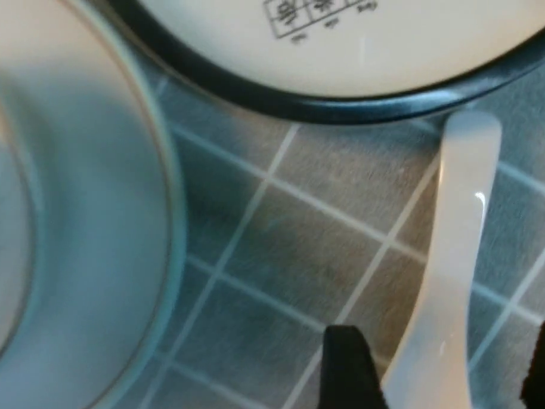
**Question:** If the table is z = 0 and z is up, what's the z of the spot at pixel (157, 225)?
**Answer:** ~1.6 centimeters

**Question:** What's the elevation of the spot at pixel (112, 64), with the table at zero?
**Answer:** ~1.9 centimeters

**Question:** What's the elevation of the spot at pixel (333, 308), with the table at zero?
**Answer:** ~0.0 centimeters

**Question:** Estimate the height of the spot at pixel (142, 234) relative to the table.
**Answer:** ~1.5 centimeters

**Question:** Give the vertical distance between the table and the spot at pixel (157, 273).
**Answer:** ~1.6 centimeters

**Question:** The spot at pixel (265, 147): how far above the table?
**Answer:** ~0.0 centimeters

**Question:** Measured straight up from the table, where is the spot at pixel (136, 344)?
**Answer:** ~1.7 centimeters

